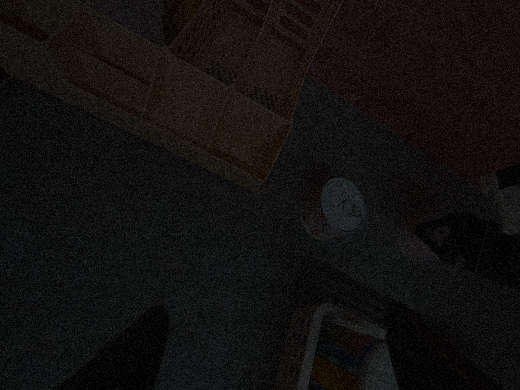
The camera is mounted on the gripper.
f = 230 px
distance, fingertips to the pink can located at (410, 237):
38.2 centimeters
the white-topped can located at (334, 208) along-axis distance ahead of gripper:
20.2 centimeters
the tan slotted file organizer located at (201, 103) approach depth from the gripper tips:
24.7 centimeters
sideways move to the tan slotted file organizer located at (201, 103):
9.7 centimeters to the left
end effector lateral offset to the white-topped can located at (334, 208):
8.0 centimeters to the right
